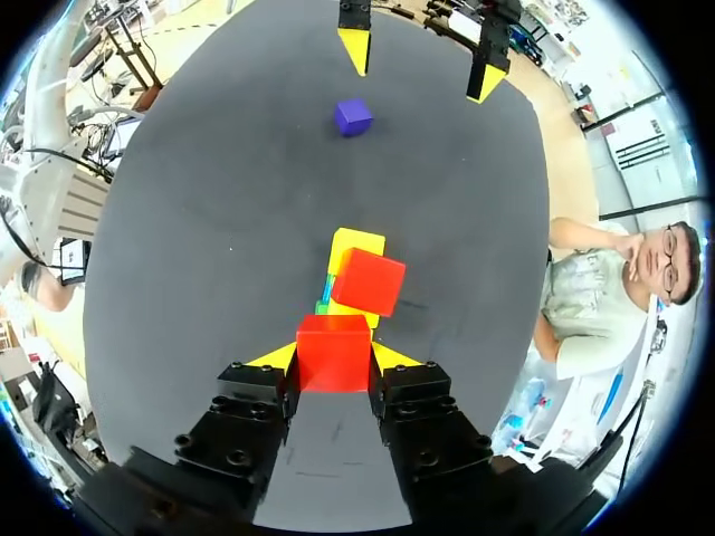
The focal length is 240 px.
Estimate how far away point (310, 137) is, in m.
0.234
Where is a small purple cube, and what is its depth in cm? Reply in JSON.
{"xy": [353, 117], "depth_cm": 21.7}
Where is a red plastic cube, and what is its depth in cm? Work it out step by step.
Location: (369, 281)
Opposite edges: (339, 273), (399, 291)
Size in the image = √((399 - 339)² + (291 - 273)²) = 63 px
True size ≈ 3.2 cm
Depth = focal length × true size / size in the image = 240 × 3.2 / 63 = 12.2 cm
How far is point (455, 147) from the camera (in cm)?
26.5
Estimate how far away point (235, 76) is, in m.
0.221
